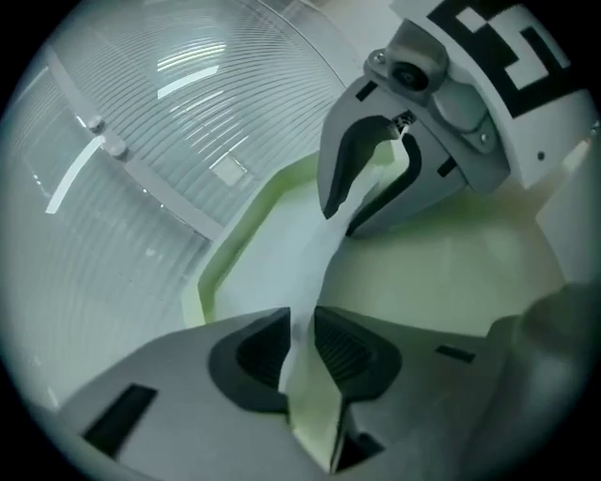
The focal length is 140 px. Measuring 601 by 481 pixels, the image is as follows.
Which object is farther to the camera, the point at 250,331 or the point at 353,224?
the point at 353,224

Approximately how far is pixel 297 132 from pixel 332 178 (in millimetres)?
361

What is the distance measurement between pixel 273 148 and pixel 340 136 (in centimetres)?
29.1

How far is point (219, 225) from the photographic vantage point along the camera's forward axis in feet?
0.824

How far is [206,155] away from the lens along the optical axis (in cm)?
21.8

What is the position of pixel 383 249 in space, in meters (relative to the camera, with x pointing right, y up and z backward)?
(0.071, -0.009, -0.114)

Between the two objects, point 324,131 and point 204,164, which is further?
point 204,164

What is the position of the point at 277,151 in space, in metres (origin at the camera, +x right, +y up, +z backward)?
(-0.063, 0.220, -0.321)

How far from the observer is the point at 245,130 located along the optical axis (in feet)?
0.856

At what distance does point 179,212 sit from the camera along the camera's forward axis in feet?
0.654

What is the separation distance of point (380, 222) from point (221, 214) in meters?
0.270

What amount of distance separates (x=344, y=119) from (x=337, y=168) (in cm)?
3.6

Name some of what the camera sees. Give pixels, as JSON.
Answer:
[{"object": "sheet", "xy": [282, 254]}]

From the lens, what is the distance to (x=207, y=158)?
0.723 ft

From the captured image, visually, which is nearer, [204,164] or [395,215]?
[395,215]

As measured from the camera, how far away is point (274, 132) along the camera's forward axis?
1.014 feet

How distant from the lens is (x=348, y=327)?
66 millimetres

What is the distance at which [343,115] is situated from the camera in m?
0.073
